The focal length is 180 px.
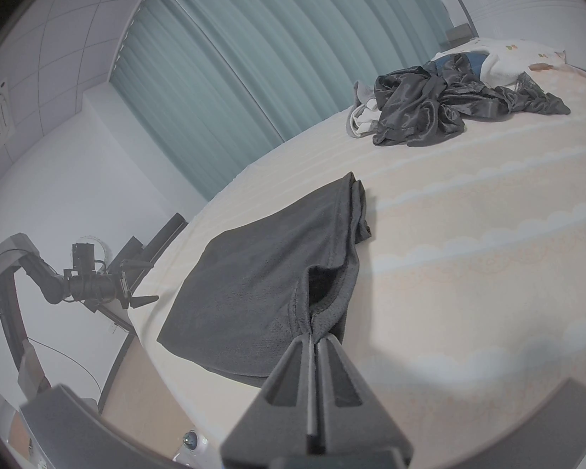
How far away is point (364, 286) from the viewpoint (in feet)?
0.40

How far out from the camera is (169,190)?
2262 mm

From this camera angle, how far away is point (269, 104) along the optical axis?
1.45 meters

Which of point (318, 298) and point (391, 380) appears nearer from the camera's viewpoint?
point (391, 380)

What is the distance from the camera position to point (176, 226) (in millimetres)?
2266

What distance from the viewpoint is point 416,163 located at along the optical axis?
0.621 feet

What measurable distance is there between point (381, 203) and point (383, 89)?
26.8 centimetres

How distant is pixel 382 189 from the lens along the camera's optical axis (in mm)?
195

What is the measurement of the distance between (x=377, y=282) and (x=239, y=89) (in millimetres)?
1937

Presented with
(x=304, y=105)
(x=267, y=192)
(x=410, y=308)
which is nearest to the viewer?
(x=410, y=308)

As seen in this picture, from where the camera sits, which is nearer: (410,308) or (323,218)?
(410,308)

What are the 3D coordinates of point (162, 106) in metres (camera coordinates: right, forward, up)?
(-1.535, 1.635, 1.473)

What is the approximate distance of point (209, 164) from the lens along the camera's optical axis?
81.43 inches

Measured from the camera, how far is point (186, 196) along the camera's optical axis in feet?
7.91

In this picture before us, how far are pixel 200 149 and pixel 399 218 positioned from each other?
2.37m

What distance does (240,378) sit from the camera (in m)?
0.12

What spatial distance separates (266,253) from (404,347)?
157 millimetres

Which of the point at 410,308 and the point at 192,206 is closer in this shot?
the point at 410,308

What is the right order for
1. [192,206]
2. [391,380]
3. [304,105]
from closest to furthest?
[391,380] → [304,105] → [192,206]

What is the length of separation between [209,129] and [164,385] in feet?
7.11

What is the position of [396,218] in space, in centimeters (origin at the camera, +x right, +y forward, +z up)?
(9.4, 15.1, 1.6)

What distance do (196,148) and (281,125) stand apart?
1108 millimetres

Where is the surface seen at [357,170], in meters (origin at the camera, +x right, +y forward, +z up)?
(0.099, 0.268, 0.101)
